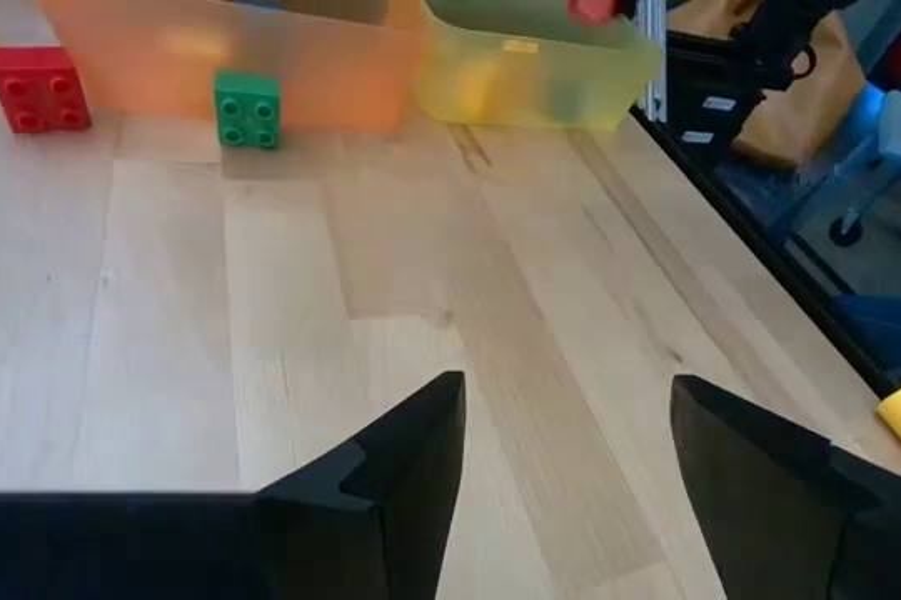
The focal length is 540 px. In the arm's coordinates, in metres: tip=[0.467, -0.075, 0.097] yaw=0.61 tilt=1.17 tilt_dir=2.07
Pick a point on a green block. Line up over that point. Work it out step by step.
Green block: at (246, 92)
Going straight down, the gripper lands at: (458, 578)
Offset right in the image ≈ -0.135 m
Offset up in the image ≈ 0.209 m
Image right, in the arm's axes = (cos(yaw), sin(yaw)) = (cos(0.61), sin(0.61)) = (0.820, 0.573)
Image up, in the arm's axes = (-sin(yaw), cos(yaw)) = (-0.573, 0.820)
Move = offset right × image right + offset up × image up = -0.135 × (0.820, 0.573) + 0.209 × (-0.573, 0.820) = (-0.230, 0.094) m
New position = tip + move = (0.467, -0.075) + (-0.230, 0.094) = (0.237, 0.019) m
Distance to move = √((-0.230)² + 0.094²) = 0.248 m
Already lined up (within 0.02 m)? 0.248 ≥ 0.02, so no
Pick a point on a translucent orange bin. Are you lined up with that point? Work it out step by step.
Translucent orange bin: at (151, 47)
Going straight down, the gripper lands at: (458, 578)
Offset right in the image ≈ -0.182 m
Offset up in the image ≈ 0.216 m
Image right, in the arm's axes = (cos(yaw), sin(yaw)) = (cos(0.61), sin(0.61)) = (0.820, 0.573)
Image up, in the arm's axes = (-sin(yaw), cos(yaw)) = (-0.573, 0.820)
Move = offset right × image right + offset up × image up = -0.182 × (0.820, 0.573) + 0.216 × (-0.573, 0.820) = (-0.273, 0.073) m
New position = tip + move = (0.467, -0.075) + (-0.273, 0.073) = (0.194, -0.002) m
Distance to move = √((-0.273)² + 0.073²) = 0.283 m
Lined up (within 0.02 m)? 0.283 ≥ 0.02, so no
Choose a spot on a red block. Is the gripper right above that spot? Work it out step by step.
Red block: at (30, 72)
Going straight down, the gripper lands at: (458, 578)
Offset right in the image ≈ -0.218 m
Offset up in the image ≈ 0.182 m
Image right, in the arm's axes = (cos(yaw), sin(yaw)) = (cos(0.61), sin(0.61)) = (0.820, 0.573)
Image up, in the arm's axes = (-sin(yaw), cos(yaw)) = (-0.573, 0.820)
Move = offset right × image right + offset up × image up = -0.218 × (0.820, 0.573) + 0.182 × (-0.573, 0.820) = (-0.283, 0.024) m
New position = tip + move = (0.467, -0.075) + (-0.283, 0.024) = (0.184, -0.051) m
Distance to move = √((-0.283)² + 0.024²) = 0.284 m
Lined up (within 0.02 m)? 0.284 ≥ 0.02, so no
